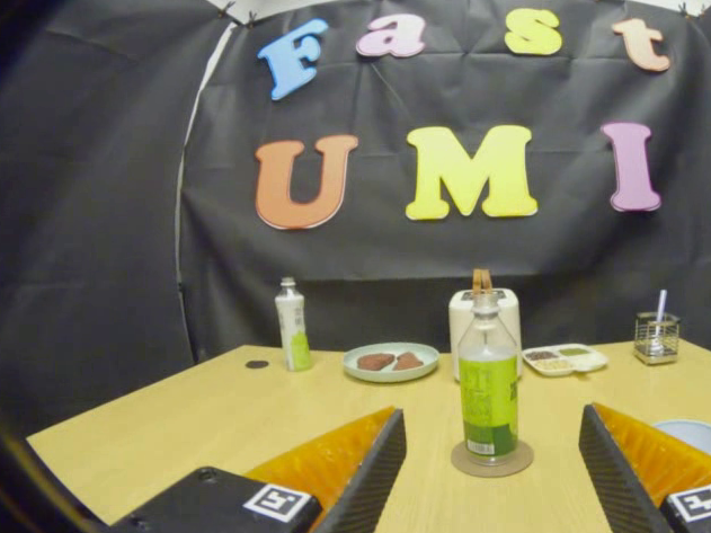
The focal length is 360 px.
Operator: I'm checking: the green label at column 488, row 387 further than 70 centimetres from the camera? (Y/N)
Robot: N
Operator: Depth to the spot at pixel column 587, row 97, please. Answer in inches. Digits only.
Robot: 29.1
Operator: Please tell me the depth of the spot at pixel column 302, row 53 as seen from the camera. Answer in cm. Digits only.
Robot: 99.1
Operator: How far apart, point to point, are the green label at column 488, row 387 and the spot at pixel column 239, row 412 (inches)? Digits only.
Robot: 15.8
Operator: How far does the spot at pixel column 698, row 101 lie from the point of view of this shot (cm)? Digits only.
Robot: 62.3
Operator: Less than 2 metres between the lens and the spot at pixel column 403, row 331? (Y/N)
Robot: Y
